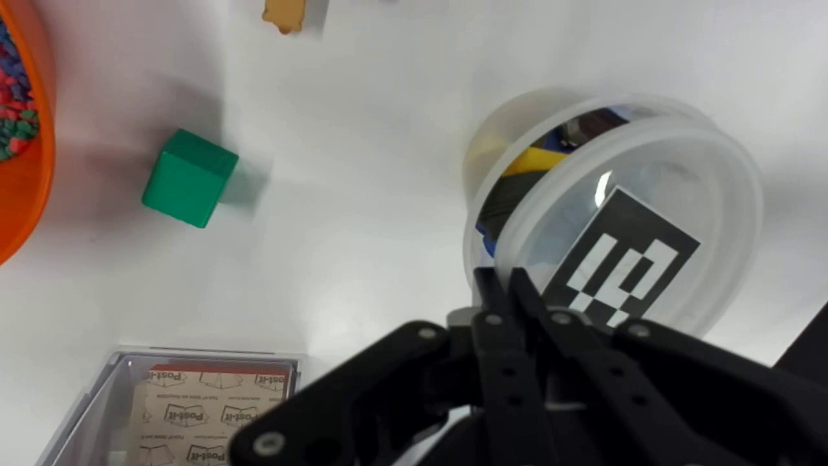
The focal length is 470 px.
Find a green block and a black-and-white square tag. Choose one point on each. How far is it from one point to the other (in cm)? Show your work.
Green block: at (194, 164), depth ~ 21.0 cm
Black-and-white square tag: at (628, 256), depth ~ 18.0 cm
Offset in the image plane ~ 18.3 cm
Depth offset = 21.0 - 18.0 = 3.0 cm
Distance = sqrt(offset in the image plane**2 + depth offset**2) = sqrt(18.3**2 + 3.0**2) = 18.5 cm
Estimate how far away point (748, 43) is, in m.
0.242
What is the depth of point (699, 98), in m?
0.252
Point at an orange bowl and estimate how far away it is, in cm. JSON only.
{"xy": [27, 170], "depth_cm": 20.8}
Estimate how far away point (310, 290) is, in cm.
28.4
